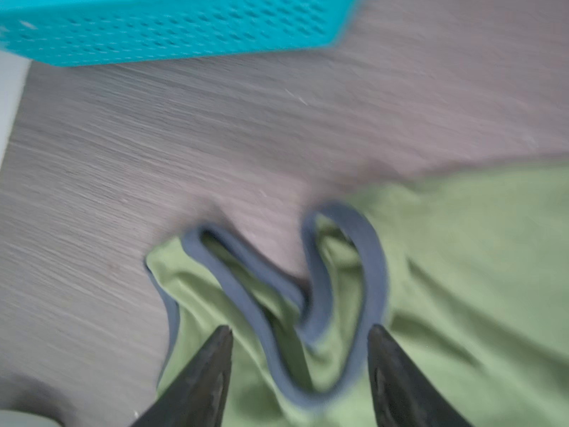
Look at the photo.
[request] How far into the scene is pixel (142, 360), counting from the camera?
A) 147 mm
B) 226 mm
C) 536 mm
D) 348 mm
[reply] B
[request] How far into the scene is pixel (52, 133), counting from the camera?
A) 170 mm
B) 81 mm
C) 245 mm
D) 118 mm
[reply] C
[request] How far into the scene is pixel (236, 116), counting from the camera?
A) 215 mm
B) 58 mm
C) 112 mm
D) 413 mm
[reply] A
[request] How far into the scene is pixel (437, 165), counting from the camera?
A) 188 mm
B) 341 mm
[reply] A
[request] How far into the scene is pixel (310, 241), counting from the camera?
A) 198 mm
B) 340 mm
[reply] A
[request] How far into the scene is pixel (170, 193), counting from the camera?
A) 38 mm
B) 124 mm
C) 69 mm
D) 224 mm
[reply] D
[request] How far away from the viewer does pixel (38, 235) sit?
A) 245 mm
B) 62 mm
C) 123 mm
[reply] A
